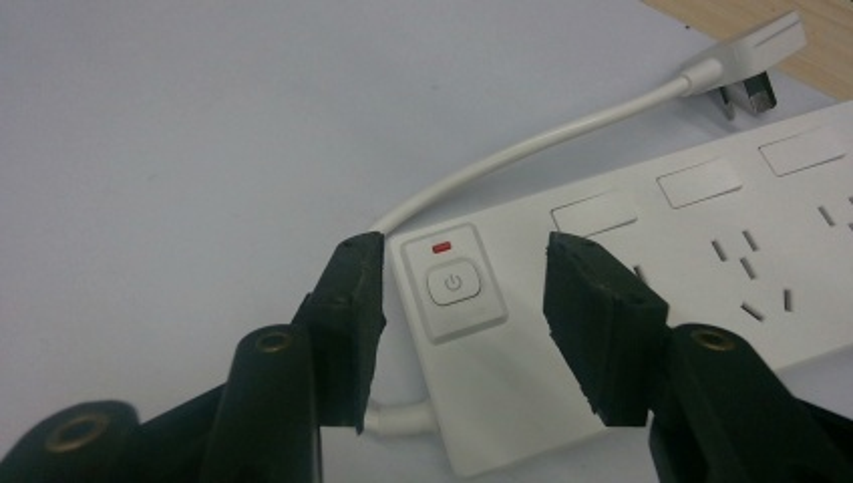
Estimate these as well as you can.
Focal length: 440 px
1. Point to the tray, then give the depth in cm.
I'd need a view that shows the tray, and this one doesn't.
2. What does the power button measure across? In cm, please. Use a full sentence.
The real-world width of the power button is close to 1.8 cm.
3. Locate the plug and estimate the distance from the camera (cm).
<751, 61>, 17.5 cm
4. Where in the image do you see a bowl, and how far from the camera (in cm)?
There isn't a bowl in this view.
